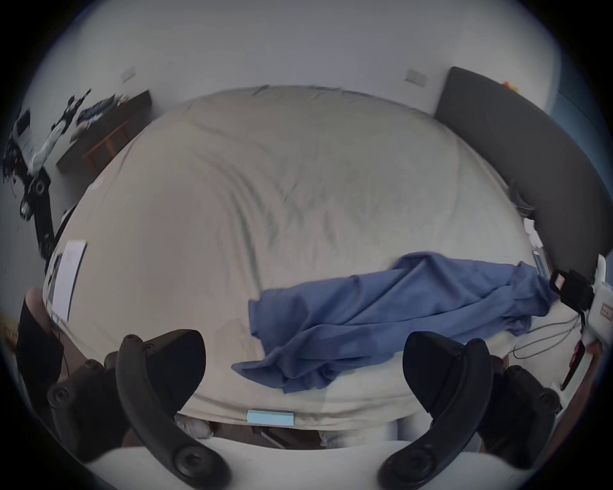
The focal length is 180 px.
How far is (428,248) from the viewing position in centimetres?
27.2

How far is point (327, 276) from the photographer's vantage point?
0.779 ft

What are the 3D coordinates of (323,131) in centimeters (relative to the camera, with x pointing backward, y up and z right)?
(-47.8, 34.5, 4.9)

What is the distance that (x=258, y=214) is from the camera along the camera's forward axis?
287mm

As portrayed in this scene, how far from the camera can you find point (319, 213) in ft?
0.969

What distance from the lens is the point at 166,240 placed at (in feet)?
0.826

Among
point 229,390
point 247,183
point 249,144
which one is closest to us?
point 229,390

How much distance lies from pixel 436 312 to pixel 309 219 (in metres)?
0.237

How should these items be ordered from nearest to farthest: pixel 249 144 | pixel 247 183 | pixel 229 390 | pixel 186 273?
pixel 229 390, pixel 186 273, pixel 247 183, pixel 249 144

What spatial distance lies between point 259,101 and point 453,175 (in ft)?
2.863

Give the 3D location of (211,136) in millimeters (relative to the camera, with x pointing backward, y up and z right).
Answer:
(-458, 350, -305)

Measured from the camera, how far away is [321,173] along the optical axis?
35.5cm

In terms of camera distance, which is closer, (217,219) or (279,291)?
(279,291)

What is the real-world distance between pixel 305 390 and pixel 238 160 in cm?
44.9

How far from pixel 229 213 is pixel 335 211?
178 millimetres

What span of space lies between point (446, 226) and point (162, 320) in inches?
20.63

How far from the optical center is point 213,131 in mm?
479

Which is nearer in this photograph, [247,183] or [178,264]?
[178,264]

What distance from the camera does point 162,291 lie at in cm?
20.7

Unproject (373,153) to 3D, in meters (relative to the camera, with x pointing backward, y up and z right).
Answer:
(-0.424, 0.245, 0.176)

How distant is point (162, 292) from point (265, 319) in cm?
16.5

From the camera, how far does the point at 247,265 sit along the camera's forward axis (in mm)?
239

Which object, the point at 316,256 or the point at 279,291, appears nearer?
the point at 279,291
